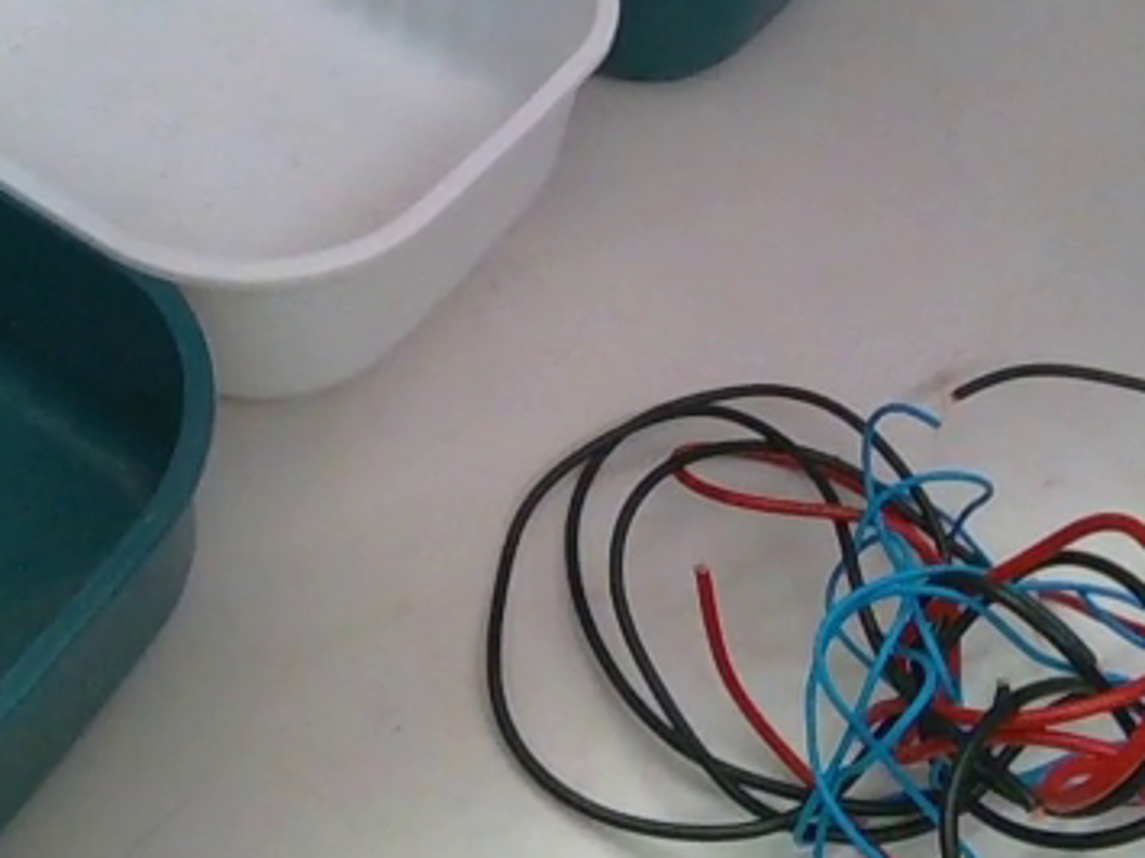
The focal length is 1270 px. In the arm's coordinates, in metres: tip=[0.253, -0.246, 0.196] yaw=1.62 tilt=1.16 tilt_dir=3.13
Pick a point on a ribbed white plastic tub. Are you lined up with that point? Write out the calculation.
Ribbed white plastic tub: at (282, 53)
Where the gripper would land if it went straight down: below the image
Gap right in the image ≈ -0.072 m
Gap up in the image ≈ 0.276 m
Image right, in the arm's axes = (cos(yaw), sin(yaw)) = (cos(1.62), sin(1.62)) = (-0.049, 0.999)
Image up, in the arm's axes = (-sin(yaw), cos(yaw)) = (-0.999, -0.049)
Move = gap right × image right + gap up × image up = -0.072 × (-0.049, 0.999) + 0.276 × (-0.999, -0.049) = (-0.272, -0.085) m
Target = tip + move = (0.253, -0.246) + (-0.272, -0.085) = (-0.019, -0.331) m
Distance to move = √((-0.272)² + (-0.085)²) = 0.285 m
Lined up (within 0.02 m)? 0.285 ≥ 0.02, so no
